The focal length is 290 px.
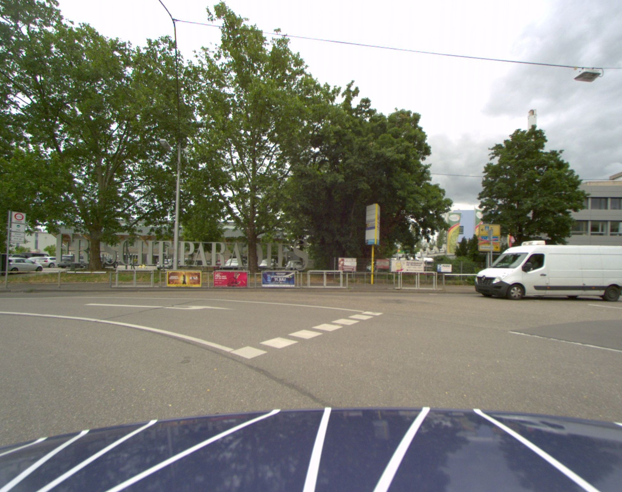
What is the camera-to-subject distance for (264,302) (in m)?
11.1

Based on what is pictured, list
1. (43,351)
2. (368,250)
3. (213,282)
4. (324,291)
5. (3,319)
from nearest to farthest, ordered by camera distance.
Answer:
(43,351)
(3,319)
(324,291)
(213,282)
(368,250)

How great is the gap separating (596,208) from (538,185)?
29775mm

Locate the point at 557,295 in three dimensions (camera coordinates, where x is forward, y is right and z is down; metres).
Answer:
(11.21, 10.17, 2.03)

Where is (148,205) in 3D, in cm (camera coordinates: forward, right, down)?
(2571, -1358, -332)

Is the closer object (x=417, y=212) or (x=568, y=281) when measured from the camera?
(x=568, y=281)

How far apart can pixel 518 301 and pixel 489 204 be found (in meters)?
10.7

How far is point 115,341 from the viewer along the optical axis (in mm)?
5924

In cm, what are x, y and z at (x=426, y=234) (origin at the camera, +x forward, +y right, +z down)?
(2190, 893, -82)

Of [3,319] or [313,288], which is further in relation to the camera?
[313,288]

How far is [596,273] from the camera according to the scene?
1134cm

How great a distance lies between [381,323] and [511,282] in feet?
26.1

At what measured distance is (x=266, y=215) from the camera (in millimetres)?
17694

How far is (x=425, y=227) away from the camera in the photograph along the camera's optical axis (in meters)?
22.3

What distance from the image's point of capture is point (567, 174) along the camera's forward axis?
1839 cm

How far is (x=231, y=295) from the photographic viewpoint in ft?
47.0

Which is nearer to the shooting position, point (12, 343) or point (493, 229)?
point (12, 343)

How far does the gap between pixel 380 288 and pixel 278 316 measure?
9.91 m

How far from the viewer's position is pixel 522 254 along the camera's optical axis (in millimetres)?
12559

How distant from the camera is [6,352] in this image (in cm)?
528

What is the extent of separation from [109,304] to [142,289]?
6.24 m

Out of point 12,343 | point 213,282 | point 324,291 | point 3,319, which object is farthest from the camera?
point 213,282

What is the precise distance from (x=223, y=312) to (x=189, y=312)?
1016 millimetres
